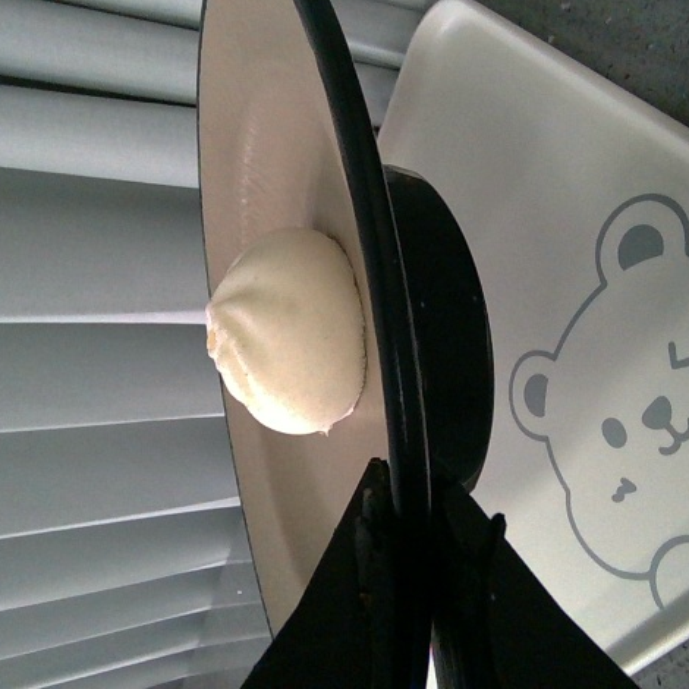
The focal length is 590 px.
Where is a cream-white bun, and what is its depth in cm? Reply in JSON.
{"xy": [285, 314], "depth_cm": 14.2}
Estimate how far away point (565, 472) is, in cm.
21.0
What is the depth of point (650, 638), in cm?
17.7
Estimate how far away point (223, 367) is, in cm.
15.2
